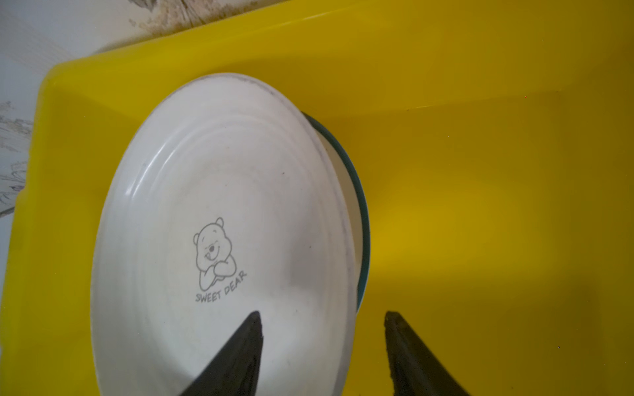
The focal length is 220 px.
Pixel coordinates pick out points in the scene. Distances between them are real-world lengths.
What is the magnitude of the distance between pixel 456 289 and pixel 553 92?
147 mm

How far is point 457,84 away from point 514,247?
0.367ft

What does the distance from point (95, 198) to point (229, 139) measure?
129mm

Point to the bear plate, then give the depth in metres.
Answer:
[219, 205], 0.142 metres

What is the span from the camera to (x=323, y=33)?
115mm

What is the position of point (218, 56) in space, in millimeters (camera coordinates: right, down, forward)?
(-62, -79, 135)

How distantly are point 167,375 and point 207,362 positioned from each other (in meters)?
0.03

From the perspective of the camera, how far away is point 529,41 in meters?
0.12

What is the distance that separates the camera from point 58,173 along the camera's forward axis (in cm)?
15.5

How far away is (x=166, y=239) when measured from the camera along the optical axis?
155 mm

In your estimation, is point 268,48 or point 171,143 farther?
point 171,143

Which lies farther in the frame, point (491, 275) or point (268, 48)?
point (491, 275)

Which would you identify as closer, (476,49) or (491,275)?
(476,49)

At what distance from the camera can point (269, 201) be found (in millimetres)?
128

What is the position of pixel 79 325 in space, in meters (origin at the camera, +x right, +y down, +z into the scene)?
(-0.173, 0.087, 0.159)

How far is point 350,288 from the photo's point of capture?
0.08 meters

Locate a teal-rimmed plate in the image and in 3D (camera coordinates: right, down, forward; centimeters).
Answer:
[363, 213], at (2.4, 0.9, 12.3)

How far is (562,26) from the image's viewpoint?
0.362 feet

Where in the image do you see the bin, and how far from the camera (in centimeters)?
[480, 171], 16.3 centimeters

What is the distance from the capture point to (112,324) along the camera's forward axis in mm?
140
